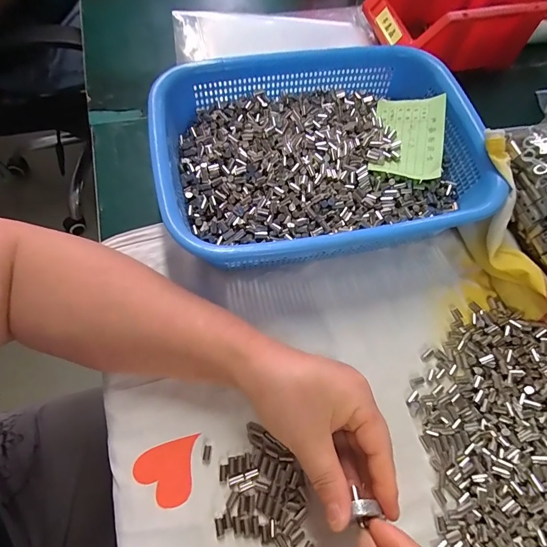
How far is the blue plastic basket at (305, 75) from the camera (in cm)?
33.3
